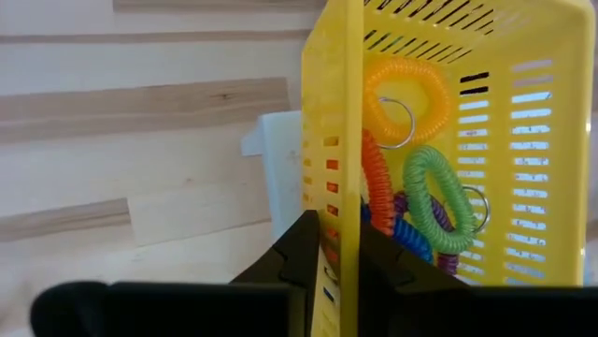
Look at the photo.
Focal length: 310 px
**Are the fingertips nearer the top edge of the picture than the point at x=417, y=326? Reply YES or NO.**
YES.

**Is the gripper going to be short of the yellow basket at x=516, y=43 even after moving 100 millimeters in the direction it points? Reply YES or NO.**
NO

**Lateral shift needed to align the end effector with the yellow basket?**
My estimate is 98 millimeters to the right.

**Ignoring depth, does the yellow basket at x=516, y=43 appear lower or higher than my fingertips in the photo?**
The yellow basket at x=516, y=43 is higher in the photo.

